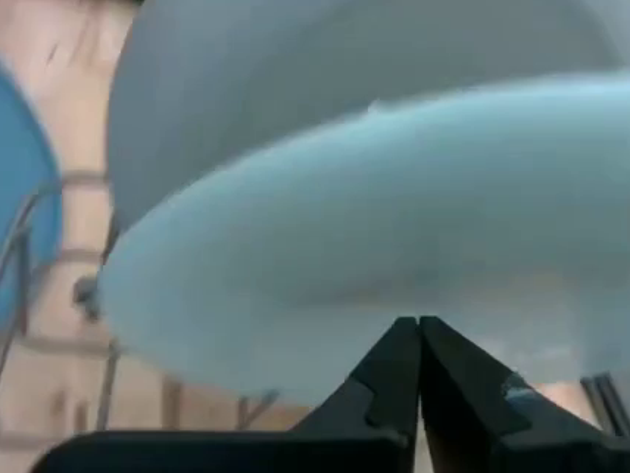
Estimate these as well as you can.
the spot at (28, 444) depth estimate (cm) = 24.8
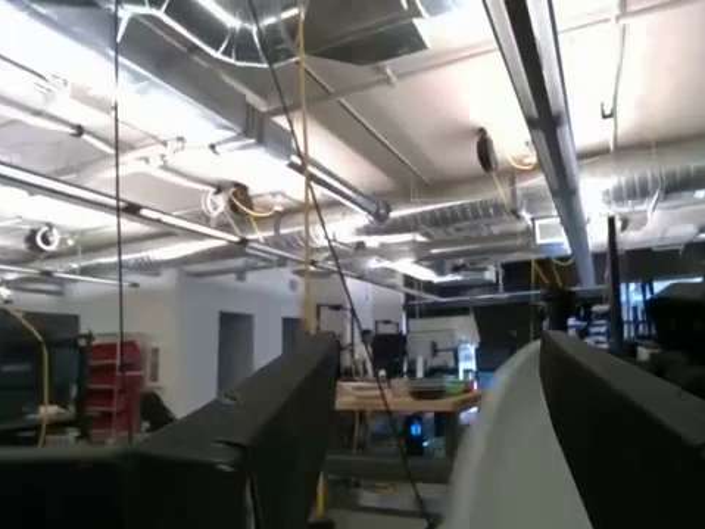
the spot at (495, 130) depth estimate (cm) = 369.9
